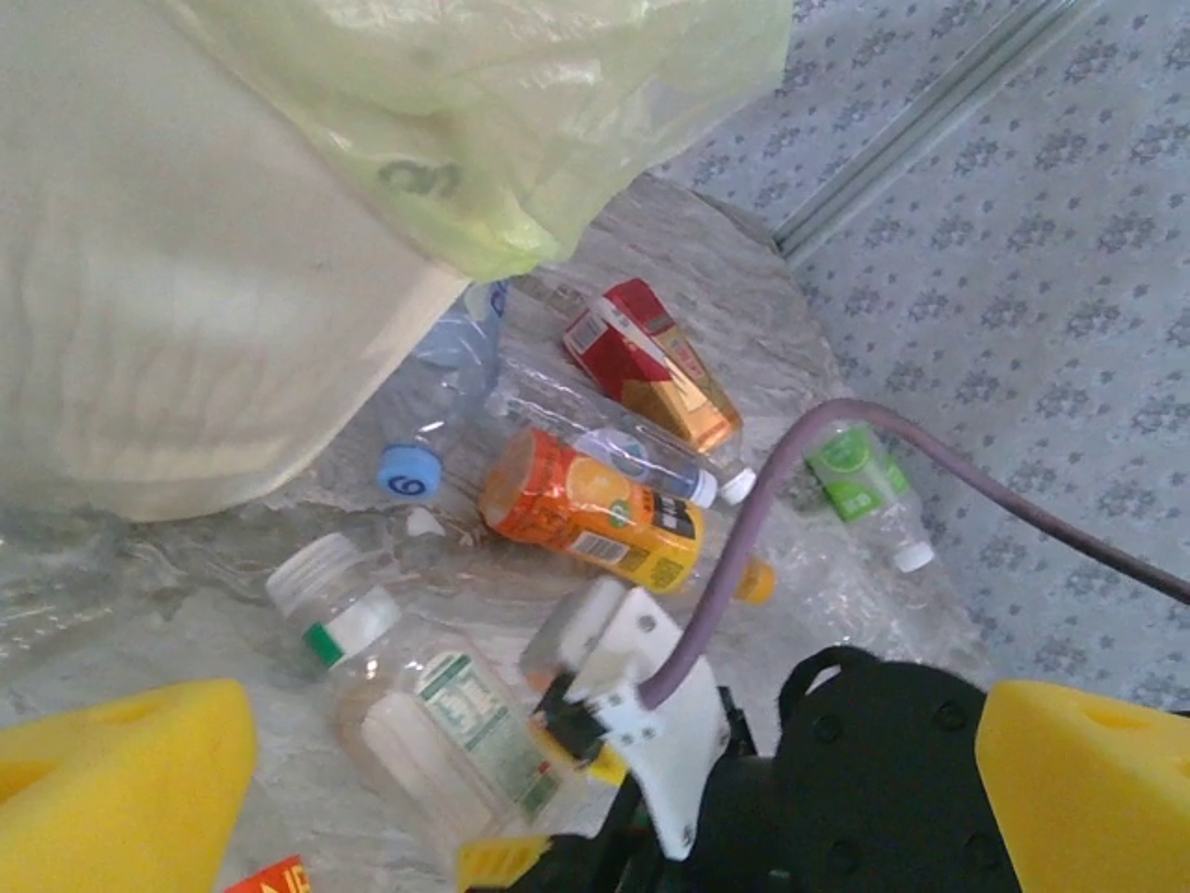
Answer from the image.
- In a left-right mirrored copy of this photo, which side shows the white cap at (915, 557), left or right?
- left
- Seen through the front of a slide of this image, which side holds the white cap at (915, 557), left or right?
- right
